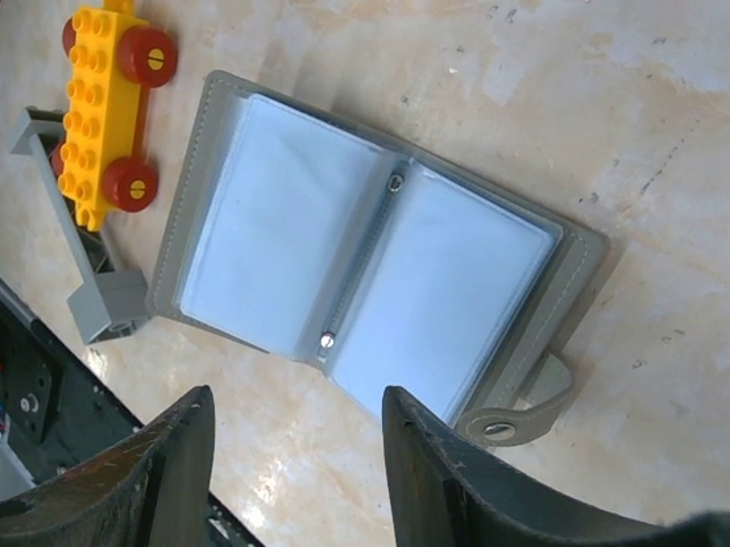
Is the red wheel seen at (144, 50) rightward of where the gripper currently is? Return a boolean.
false

